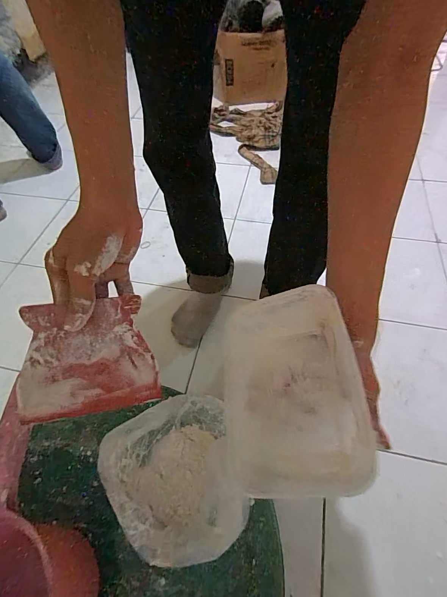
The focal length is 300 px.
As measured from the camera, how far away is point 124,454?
0.291 meters

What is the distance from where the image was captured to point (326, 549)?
502mm

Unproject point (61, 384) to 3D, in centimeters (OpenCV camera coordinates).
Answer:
(-15.1, 8.0, 28.1)

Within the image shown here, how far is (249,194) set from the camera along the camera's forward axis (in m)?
1.083

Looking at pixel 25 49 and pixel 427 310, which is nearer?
pixel 427 310

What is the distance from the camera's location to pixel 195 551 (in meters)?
0.252

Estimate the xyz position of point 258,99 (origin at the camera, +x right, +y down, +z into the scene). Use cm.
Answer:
(15.7, -87.9, 133.8)

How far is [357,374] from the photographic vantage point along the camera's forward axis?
237mm

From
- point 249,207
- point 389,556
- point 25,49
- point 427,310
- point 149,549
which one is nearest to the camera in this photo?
point 149,549

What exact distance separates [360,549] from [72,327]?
58.2cm

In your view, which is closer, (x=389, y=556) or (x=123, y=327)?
(x=123, y=327)

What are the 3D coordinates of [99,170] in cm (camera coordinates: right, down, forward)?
(-11.4, -11.8, 27.8)

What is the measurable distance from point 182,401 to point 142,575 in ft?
0.548

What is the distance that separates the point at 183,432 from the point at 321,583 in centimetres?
37.8

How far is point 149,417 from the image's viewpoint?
317 millimetres

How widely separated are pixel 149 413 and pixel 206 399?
70mm

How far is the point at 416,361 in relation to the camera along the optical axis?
2.227 feet

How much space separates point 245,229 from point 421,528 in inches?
34.56

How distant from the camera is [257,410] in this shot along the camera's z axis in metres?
0.299

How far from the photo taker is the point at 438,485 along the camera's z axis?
522mm

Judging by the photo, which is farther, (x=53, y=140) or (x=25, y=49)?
(x=25, y=49)

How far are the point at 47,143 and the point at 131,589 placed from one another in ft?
4.449

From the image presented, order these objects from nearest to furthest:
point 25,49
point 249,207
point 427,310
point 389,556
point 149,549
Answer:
point 149,549 → point 389,556 → point 427,310 → point 249,207 → point 25,49
